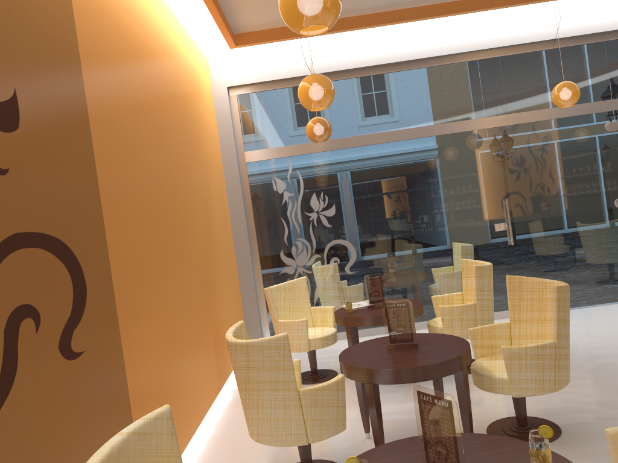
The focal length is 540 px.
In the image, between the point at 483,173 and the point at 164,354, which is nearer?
the point at 164,354

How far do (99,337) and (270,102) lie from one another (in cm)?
489

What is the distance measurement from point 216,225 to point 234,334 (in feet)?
9.23

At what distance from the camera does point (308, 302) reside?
589cm

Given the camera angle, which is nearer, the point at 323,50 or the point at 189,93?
the point at 189,93

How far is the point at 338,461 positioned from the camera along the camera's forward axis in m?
3.57

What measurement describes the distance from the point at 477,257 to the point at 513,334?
3194 mm

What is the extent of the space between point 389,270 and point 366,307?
70.3 inches

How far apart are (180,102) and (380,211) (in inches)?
119

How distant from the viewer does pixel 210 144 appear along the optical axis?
641 centimetres

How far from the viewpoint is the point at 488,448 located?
6.59ft

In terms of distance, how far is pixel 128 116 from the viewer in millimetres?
3656

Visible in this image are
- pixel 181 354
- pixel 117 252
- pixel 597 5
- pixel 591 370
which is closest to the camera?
pixel 117 252

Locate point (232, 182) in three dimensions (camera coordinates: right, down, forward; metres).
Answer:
(-1.00, -0.64, 7.00)

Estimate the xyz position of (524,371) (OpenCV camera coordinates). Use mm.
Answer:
(1330, 863, 3308)

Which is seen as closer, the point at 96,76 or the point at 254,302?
the point at 96,76

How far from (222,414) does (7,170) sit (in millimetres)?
3304

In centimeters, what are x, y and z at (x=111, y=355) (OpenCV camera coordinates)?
(-106, 67, 287)

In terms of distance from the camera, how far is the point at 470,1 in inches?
253

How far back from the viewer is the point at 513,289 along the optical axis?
3.94 meters

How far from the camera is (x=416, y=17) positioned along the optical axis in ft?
21.2

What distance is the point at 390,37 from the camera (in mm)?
6898

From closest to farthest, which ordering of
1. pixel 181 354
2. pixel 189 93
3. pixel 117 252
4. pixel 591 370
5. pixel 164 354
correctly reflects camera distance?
pixel 117 252 → pixel 164 354 → pixel 181 354 → pixel 591 370 → pixel 189 93
